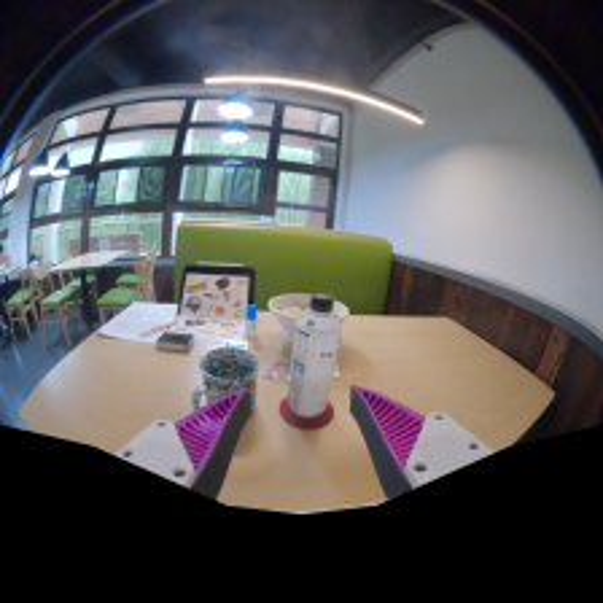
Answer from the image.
<question>If this photo is mirrored horizontally, which side of the white bottle at pixel (316, 335) will the tablet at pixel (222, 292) be on, left or right?</question>
<answer>Right.</answer>
<question>If a vertical line swept across the image from left to right, which would it hit last: the white bottle at pixel (316, 335) or the tablet?</question>
<answer>The white bottle.</answer>
<question>Is it true that the tablet is closer to the camera than the black cap at pixel (318, 302)?</question>
<answer>No.</answer>
